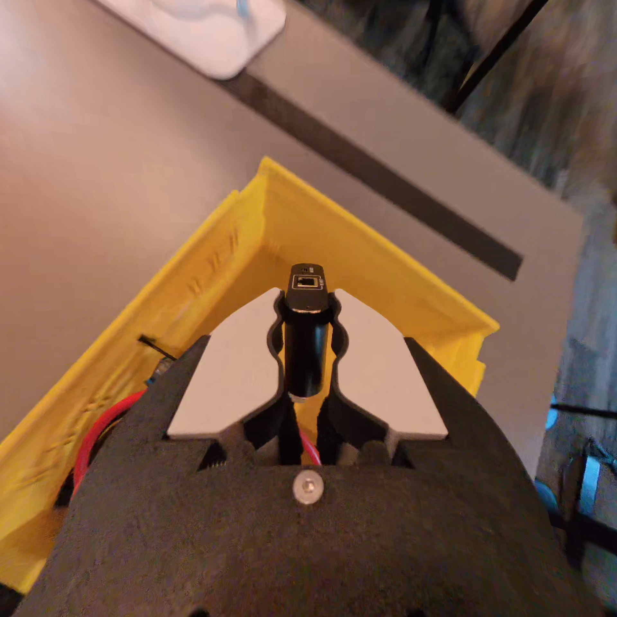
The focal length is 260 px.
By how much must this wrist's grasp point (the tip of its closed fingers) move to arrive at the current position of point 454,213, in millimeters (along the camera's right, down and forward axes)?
(196, -119, 203)

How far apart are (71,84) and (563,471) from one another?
1.897 m

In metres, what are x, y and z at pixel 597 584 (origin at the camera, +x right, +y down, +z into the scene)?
(1.191, 1.135, 1.066)

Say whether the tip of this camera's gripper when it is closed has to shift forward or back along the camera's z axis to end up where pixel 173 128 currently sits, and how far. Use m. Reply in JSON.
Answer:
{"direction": "forward", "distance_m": 0.132}

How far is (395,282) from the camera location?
0.690 feet

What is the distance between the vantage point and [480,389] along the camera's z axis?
30.1cm

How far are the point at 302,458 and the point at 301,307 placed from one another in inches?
6.49

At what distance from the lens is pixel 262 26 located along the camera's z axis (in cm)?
33.0

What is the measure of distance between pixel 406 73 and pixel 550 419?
186.4cm

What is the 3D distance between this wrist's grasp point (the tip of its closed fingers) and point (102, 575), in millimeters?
120

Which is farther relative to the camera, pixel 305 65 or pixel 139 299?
pixel 305 65

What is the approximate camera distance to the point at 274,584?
1.53 inches

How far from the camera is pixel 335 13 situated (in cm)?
135.6

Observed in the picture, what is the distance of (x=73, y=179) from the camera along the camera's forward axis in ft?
0.794

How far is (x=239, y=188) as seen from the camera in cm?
28.1

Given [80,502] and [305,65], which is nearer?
[80,502]

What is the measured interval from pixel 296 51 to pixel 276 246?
28.7 cm

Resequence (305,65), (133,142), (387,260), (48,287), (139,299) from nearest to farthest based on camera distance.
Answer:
(139,299), (387,260), (48,287), (133,142), (305,65)

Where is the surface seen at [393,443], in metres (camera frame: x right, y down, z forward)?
(0.021, 0.033, 0.063)

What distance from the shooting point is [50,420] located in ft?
0.431

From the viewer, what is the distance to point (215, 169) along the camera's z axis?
0.914ft

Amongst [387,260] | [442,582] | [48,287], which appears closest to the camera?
[442,582]

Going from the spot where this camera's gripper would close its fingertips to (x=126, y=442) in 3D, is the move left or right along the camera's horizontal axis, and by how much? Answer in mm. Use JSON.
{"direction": "left", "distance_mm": 42}

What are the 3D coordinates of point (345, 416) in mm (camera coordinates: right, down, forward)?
(10, 30, 71)

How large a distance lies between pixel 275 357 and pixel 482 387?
31.5cm

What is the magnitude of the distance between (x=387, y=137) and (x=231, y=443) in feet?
1.338

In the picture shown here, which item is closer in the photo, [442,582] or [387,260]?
[442,582]
